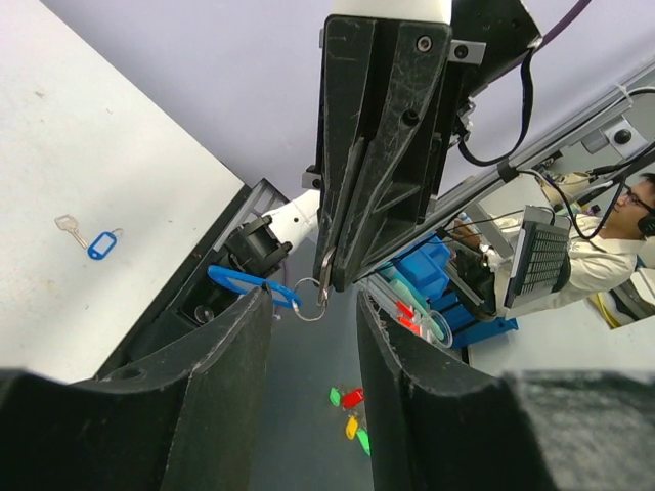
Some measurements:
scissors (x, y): No scissors in this image
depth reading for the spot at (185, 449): 63 mm
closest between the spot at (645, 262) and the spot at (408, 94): The spot at (408, 94)
